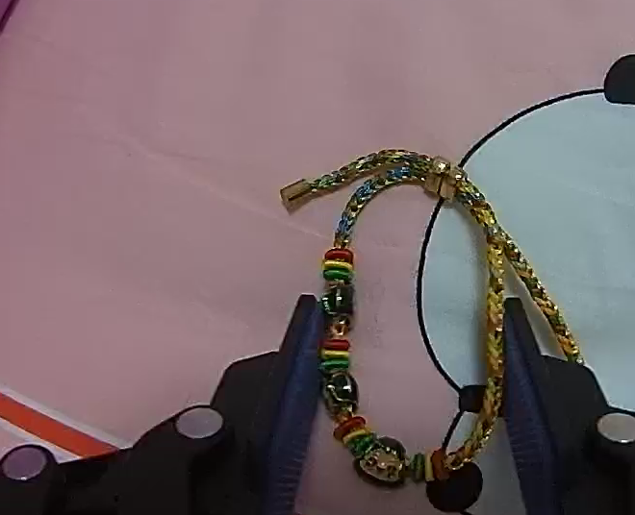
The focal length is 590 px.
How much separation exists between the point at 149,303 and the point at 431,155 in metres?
0.073

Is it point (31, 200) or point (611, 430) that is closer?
point (611, 430)

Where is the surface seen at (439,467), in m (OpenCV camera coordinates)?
(0.022, 0.042, 0.110)

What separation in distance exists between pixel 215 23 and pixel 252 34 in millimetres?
13

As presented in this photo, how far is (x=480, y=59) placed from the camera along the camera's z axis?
13.9cm

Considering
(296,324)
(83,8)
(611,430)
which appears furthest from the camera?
(83,8)

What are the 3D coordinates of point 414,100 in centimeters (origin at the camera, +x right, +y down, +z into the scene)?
(2.3, -3.8, 13.7)

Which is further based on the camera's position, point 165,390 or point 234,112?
point 234,112

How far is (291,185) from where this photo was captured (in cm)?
13.3

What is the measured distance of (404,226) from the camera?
0.127 metres

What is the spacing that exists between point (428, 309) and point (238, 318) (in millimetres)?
40

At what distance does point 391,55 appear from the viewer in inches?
5.64

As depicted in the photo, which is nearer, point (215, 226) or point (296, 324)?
point (296, 324)

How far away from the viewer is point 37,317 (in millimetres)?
134

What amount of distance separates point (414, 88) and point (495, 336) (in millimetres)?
63

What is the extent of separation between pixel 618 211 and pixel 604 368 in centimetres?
3.6

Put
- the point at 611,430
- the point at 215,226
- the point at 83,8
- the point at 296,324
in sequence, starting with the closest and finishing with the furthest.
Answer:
the point at 611,430, the point at 296,324, the point at 215,226, the point at 83,8

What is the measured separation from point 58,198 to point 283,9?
0.263 ft

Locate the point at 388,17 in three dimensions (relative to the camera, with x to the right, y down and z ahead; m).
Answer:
(0.018, -0.064, 0.148)

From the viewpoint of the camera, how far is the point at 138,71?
154mm

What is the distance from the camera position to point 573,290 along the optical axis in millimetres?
117

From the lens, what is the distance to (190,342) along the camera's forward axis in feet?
0.413

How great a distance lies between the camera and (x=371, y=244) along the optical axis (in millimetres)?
127
